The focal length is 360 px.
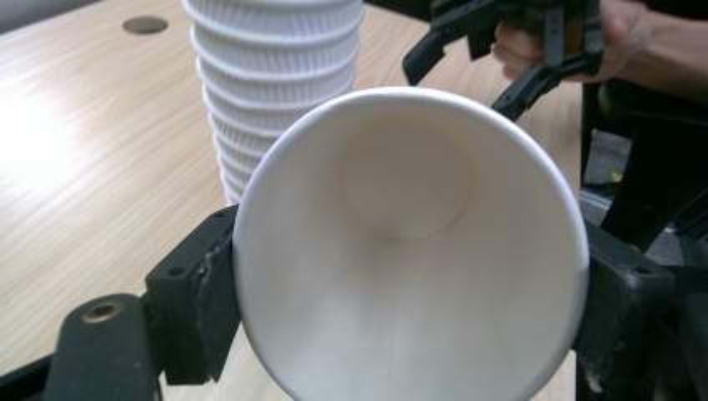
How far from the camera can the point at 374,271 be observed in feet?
0.380

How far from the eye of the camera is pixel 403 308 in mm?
103

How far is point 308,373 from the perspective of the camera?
0.084 m

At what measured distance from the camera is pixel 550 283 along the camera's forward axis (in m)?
0.075

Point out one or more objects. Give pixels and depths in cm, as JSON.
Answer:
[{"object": "cup", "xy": [408, 251], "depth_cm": 12.8}]

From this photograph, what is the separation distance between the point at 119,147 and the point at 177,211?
90 millimetres

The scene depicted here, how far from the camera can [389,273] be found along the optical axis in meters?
0.117

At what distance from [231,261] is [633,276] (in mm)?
76

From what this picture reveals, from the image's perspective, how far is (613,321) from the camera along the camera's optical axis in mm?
63

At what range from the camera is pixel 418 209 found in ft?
0.417

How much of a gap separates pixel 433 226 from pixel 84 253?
0.756ft

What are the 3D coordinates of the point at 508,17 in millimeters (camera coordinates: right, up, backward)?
(110, 131, -257)

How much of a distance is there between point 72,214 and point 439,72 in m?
0.401

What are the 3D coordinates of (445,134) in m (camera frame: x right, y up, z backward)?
(0.027, 0.020, -0.108)

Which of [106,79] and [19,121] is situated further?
[106,79]

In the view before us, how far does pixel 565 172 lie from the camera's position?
35.7 cm

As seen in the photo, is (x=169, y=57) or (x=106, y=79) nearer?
(x=106, y=79)

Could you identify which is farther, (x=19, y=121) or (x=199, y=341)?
(x=19, y=121)
